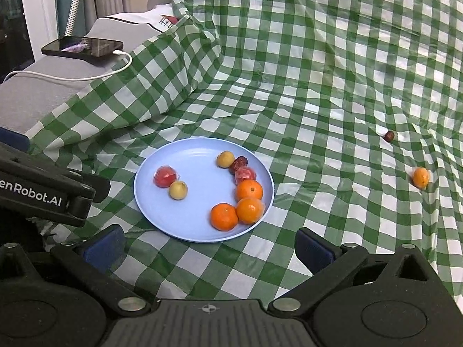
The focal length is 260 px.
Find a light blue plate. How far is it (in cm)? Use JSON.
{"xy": [191, 226], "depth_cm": 33.9}
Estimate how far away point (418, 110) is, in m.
0.523
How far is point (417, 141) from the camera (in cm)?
46.6
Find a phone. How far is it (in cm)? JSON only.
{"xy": [84, 46], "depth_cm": 39.9}
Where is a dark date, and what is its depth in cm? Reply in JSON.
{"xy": [389, 136], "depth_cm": 48.1}
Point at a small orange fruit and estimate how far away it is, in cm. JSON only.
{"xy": [420, 177], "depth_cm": 38.5}
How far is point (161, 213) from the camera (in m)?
0.352
